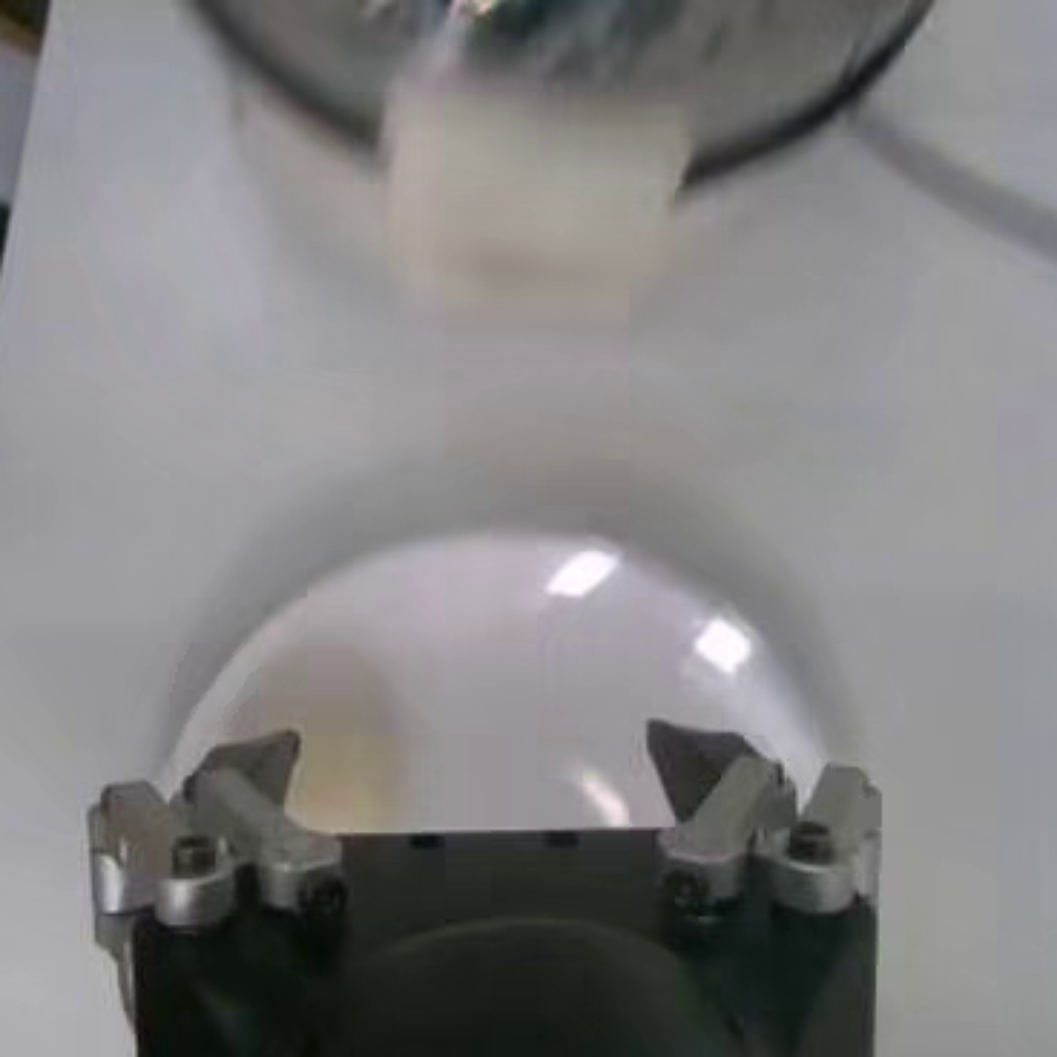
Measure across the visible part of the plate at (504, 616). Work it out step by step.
Physical size ≈ 26.0 cm
Edges: (215, 687), (786, 676)
Size in pixels = √((786 − 215)² + (687 − 676)²) = 571 px
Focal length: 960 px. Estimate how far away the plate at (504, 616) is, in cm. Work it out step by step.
Distance = focal length × physical size / size in pixels = 960 × 26.0 / 571 = 43.7 cm
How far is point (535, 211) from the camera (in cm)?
26.8
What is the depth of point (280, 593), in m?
0.447
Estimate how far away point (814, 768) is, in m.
0.439
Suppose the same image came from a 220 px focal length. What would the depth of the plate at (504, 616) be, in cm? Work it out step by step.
Distance = focal length × physical size / size in pixels = 220 × 26.0 / 571 = 10.0 cm
